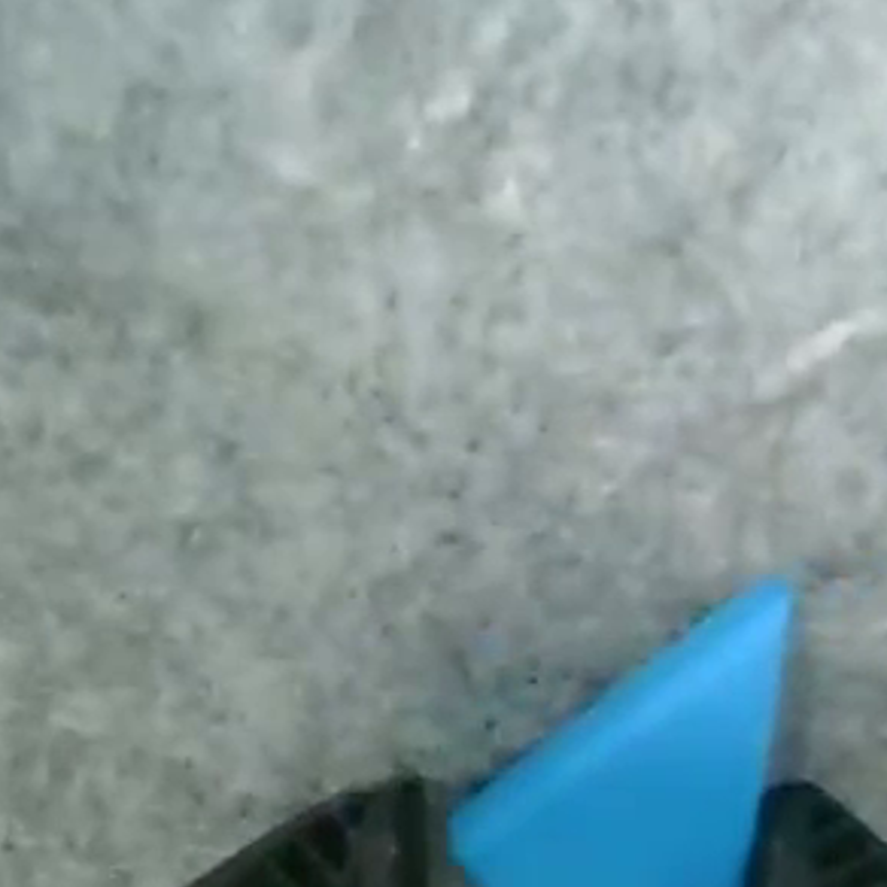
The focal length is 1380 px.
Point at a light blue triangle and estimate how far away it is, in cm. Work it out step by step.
Pixel: (606, 839)
Edge pixels: (466, 804), (748, 850)
Size in the image = √((748 - 466)² + (850 - 804)²) = 286 px
Actual size ≈ 2.4 cm
Depth = focal length · actual size / size in the image = 1380 · 2.4 / 286 = 11.6 cm
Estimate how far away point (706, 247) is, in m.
0.110
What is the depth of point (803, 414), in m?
0.113
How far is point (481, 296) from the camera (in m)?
0.113
